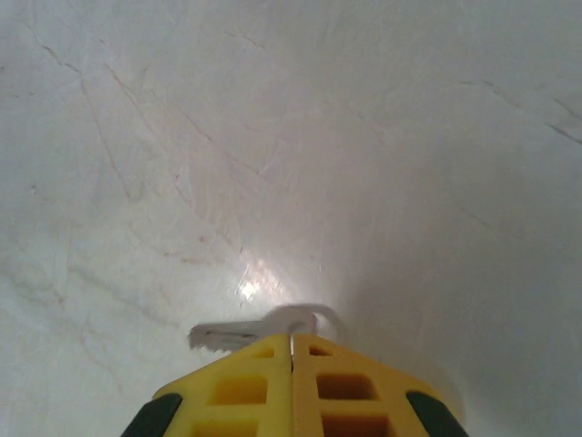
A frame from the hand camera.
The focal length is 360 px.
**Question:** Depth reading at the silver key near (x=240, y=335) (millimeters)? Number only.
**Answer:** 124

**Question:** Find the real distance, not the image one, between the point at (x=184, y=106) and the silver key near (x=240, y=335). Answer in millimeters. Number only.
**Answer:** 83

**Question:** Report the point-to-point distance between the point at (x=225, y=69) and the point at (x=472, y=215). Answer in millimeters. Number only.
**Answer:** 89

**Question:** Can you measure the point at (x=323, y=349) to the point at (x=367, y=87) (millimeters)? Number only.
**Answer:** 71

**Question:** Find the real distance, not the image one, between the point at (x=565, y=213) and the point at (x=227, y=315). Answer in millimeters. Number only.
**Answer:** 103

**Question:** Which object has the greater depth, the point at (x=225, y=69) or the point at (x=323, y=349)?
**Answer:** point at (x=225, y=69)

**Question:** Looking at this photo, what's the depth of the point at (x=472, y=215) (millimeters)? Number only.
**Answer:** 93

